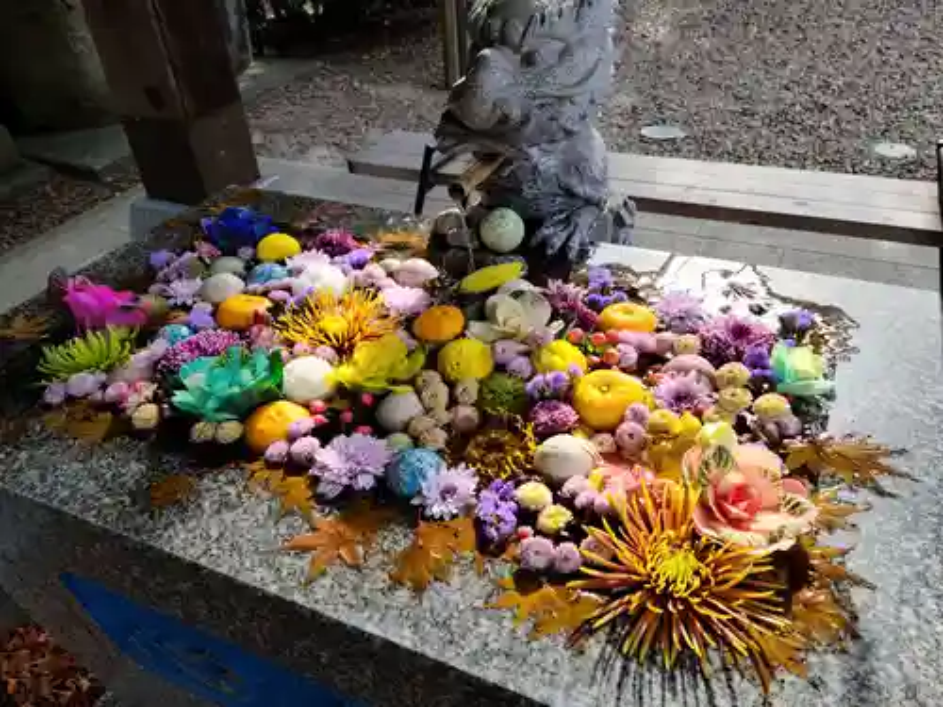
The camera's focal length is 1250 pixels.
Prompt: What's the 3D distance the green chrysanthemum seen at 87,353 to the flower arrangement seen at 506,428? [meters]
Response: About 0.399 m apart.

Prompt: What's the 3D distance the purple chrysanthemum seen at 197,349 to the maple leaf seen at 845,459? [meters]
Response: About 0.574 m apart.

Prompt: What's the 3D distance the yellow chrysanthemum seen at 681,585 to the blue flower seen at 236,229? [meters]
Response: About 0.666 m apart.

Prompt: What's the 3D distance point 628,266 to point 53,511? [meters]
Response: About 0.603 m apart.

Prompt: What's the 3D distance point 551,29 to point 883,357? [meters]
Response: About 0.418 m apart.

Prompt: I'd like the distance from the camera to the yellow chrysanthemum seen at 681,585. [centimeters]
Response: The camera is 90.4 cm from the yellow chrysanthemum seen at 681,585.

